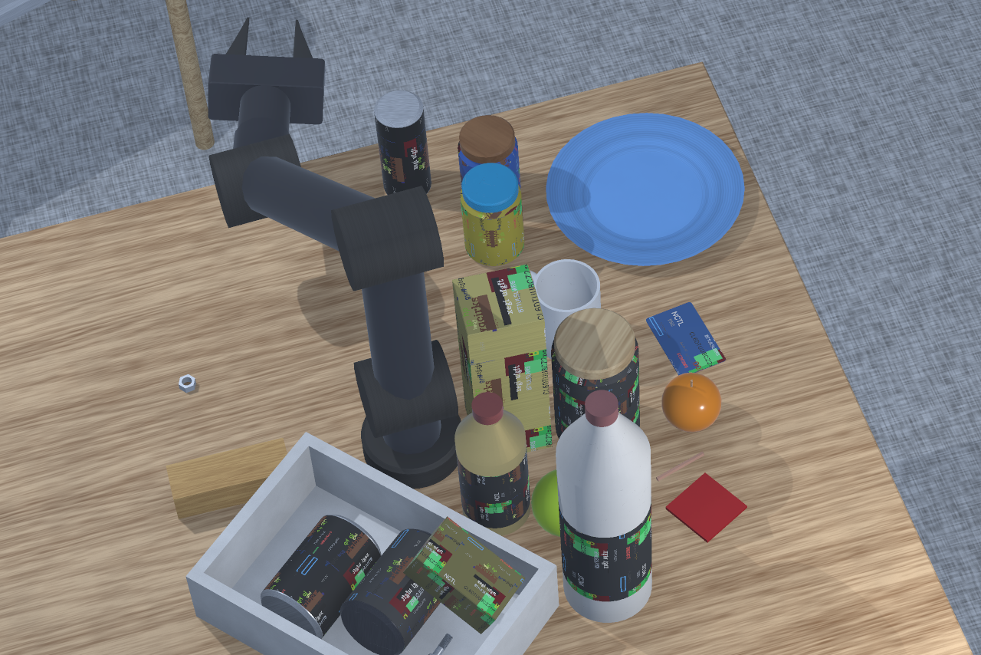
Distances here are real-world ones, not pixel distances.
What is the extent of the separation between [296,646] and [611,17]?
173.7cm

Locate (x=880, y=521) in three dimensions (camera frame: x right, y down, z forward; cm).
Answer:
(39.1, 19.4, 277.6)

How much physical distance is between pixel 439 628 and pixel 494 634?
106 millimetres

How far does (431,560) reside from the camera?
2643 mm

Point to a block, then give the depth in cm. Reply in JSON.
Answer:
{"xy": [222, 477], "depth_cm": 280.6}

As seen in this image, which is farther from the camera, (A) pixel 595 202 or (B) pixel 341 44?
(B) pixel 341 44

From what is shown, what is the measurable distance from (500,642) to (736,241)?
1.951 ft

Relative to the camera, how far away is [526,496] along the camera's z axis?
2.771m

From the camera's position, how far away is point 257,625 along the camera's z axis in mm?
2674

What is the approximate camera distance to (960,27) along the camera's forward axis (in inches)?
162.12

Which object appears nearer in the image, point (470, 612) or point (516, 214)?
point (470, 612)

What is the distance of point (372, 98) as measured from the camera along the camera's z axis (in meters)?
4.094

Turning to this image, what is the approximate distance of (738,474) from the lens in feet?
9.248

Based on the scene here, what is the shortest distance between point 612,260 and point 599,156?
155mm

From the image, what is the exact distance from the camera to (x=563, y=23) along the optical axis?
163.98 inches

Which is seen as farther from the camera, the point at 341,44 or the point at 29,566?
the point at 341,44

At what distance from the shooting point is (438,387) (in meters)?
2.739

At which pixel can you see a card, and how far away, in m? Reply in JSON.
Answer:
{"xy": [685, 339], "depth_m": 2.923}

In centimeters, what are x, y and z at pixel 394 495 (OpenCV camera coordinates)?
(-9.5, 16.7, 274.5)
